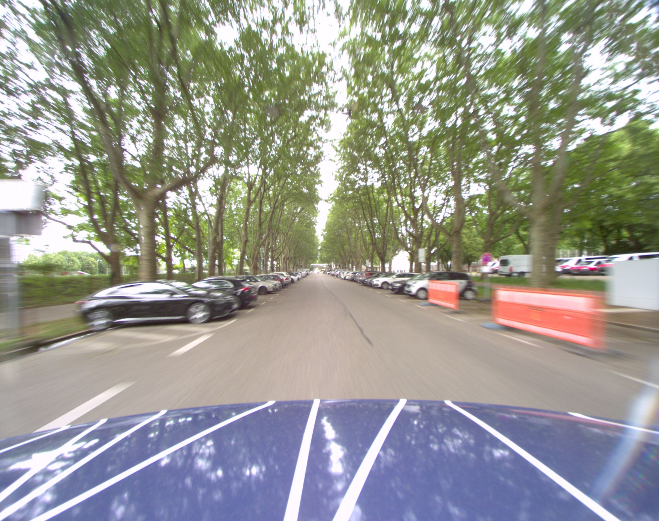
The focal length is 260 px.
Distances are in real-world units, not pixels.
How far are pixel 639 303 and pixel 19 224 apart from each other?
2017cm

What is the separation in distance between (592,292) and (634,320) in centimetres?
950

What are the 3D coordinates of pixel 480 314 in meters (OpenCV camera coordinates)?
(5.64, 2.05, 9.76)

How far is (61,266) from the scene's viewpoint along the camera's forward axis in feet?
50.4

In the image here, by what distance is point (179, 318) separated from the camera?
7.77 meters

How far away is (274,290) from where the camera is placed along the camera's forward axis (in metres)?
18.4

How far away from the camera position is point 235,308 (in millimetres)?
8868

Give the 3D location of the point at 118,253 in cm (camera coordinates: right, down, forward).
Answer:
(-1575, -51, 1832)

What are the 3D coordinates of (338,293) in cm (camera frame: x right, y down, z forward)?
(59, 236, 1807)

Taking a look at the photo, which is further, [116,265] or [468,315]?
[116,265]

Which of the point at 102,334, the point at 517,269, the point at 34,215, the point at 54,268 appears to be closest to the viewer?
the point at 34,215

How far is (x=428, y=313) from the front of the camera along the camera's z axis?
32.0ft

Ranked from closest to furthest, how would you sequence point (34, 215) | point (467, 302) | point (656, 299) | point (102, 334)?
point (34, 215) → point (102, 334) → point (656, 299) → point (467, 302)

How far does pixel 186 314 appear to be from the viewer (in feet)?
25.9

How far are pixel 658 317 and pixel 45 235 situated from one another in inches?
725

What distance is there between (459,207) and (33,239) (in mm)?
21754

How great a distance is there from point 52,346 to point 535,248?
18.4m

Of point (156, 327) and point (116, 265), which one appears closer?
point (156, 327)

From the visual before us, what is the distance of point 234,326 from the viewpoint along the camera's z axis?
7868 millimetres

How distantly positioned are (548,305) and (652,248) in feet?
130

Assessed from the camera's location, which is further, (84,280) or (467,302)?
(84,280)

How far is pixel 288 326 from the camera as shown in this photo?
768 cm

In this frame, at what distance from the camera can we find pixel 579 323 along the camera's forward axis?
4813 millimetres
